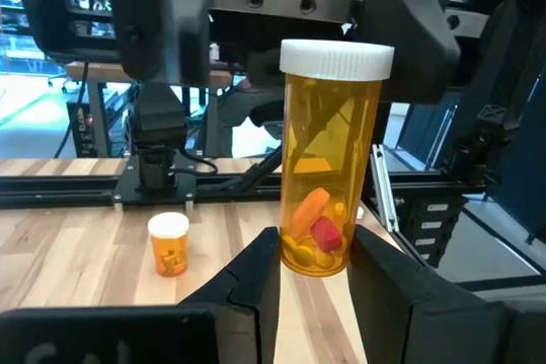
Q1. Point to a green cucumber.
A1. This photo doesn't show any green cucumber.

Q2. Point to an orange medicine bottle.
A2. (326, 151)

